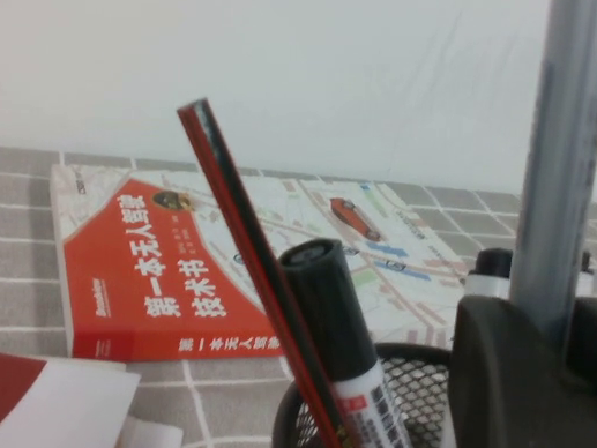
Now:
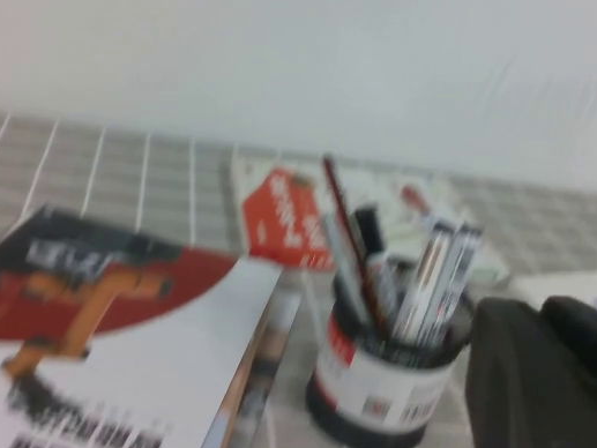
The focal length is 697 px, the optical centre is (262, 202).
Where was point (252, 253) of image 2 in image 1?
[79, 342]
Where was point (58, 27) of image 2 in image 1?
out of view
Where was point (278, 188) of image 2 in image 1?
[132, 215]
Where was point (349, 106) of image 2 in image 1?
[238, 83]
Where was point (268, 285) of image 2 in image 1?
[112, 416]
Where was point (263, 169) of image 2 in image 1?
[106, 183]
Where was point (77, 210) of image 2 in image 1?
out of view
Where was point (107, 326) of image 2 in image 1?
out of view
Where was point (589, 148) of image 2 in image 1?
hidden
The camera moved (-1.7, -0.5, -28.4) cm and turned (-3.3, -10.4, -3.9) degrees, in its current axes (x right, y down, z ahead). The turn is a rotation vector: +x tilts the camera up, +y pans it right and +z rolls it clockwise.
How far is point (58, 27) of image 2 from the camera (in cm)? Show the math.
Match in image 1: out of view, so can't triangulate
Depth by eye ≈ 71.0 cm
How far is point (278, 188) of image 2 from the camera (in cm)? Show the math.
Match in image 1: (132, 215)
Lens distortion: small
With the camera's turn undone = (132, 215) rotated by (3.3, 10.4, 3.9) degrees = (261, 170)
Parallax in y = 170 - 188 = -18 px
Pixels from centre = 170 - 202 = -32 px
Depth = (focal length * move down - pixels from centre * move ahead) / parallax = (697 * (-0.5) - (-32) * (-28.4)) / (-18) = (-348.5 - 908.8) / (-18) = -1257.3 / (-18) = 69.8 cm
